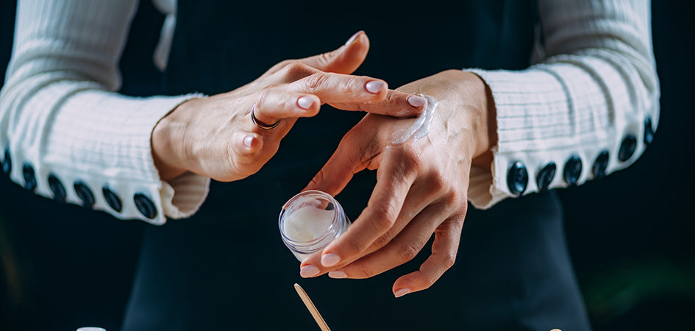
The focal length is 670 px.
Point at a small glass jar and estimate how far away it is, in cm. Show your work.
Position in the image: (311, 222)
Opposite edges: (282, 241), (338, 203)
Span in pixels = √((338 − 282)² + (241 − 203)²) = 68 px
Real span ≈ 3.9 cm
Distance from the camera = focal length × real span ÷ span in pixels = 670 × 3.9 ÷ 68 = 38.4 cm
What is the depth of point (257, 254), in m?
0.54
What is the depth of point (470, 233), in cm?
53.5
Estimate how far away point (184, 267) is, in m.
0.55
